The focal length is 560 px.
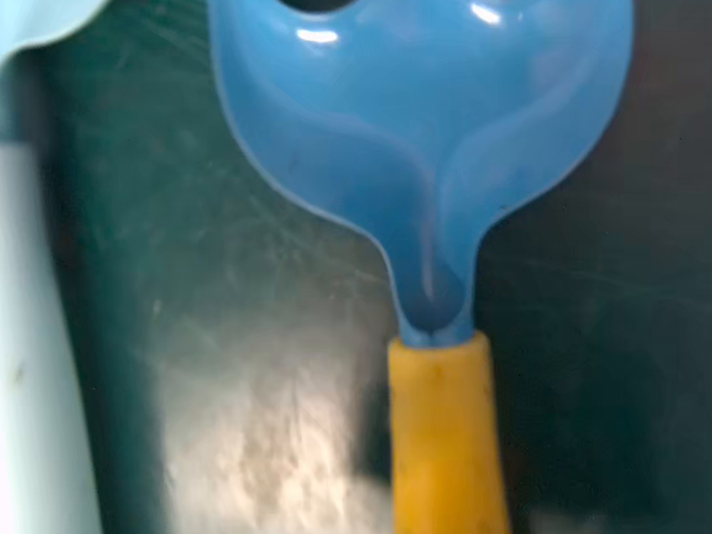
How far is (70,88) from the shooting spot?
0.13 m

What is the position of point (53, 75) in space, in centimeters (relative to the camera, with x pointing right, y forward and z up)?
(-6.0, 13.0, 3.7)

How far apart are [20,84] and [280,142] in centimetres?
5.5

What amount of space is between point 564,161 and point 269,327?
0.218ft

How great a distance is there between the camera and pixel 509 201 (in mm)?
102

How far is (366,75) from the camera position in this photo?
0.11 m

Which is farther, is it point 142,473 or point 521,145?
point 142,473

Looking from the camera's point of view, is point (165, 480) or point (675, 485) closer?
point (675, 485)

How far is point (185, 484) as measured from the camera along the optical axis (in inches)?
5.21

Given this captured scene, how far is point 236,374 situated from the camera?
12.5 centimetres

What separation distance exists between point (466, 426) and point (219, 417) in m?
0.06

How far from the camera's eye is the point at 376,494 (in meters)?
0.12

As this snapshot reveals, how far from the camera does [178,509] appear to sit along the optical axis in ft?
0.44

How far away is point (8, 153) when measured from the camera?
12.2 centimetres

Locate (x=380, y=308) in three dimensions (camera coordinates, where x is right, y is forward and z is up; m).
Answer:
(0.006, 0.113, -0.008)

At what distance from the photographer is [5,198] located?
0.12 metres

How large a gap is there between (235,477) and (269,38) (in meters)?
0.09

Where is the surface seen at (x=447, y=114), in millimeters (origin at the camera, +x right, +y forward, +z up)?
(18, 104, 26)

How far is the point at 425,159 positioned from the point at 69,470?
0.09 meters

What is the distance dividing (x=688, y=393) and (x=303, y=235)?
80 millimetres
